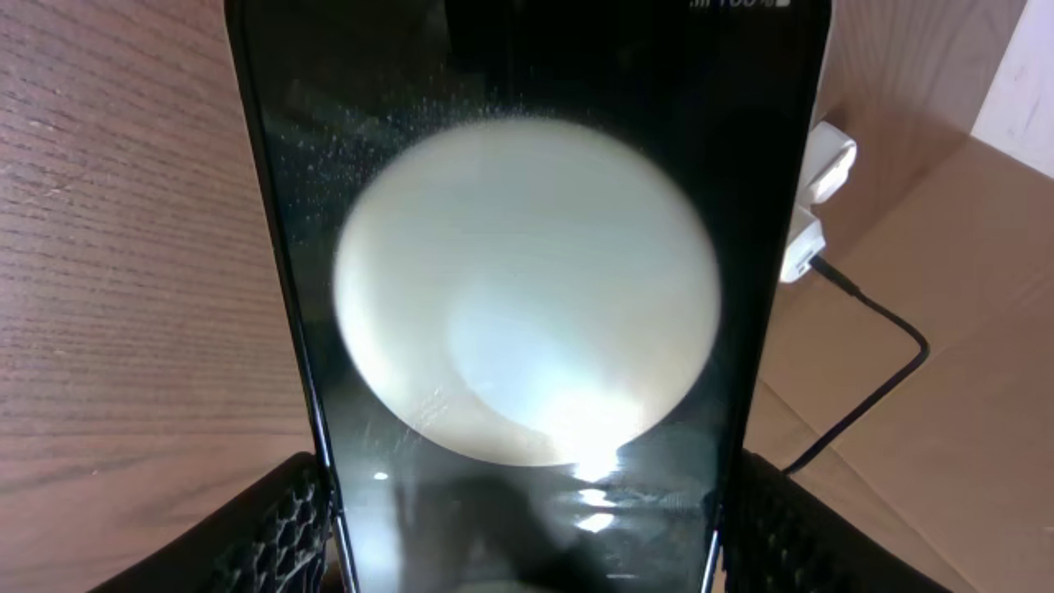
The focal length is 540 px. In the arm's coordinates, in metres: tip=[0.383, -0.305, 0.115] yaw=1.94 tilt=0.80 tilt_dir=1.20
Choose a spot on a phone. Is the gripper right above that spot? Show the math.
Phone: pixel (685, 74)
Where the gripper would land: (525, 486)
Error right in the image ~ 0.034 m
Error up in the image ~ 0.060 m
Image right, in the arm's axes = (cos(yaw), sin(yaw)) = (cos(1.94), sin(1.94)) = (-0.361, 0.933)
Image up, in the arm's axes = (-sin(yaw), cos(yaw)) = (-0.933, -0.361)
Move = error right * image right + error up * image up = 0.034 * (-0.361, 0.933) + 0.060 * (-0.933, -0.361) = (-0.068, 0.010) m
Goal = tip + move = (0.383, -0.305) + (-0.068, 0.010) = (0.315, -0.295) m
Length of the move = sqrt((-0.068)**2 + 0.010**2) = 0.069 m
Lined up (within 0.02 m)? 0.069 >= 0.02, so no
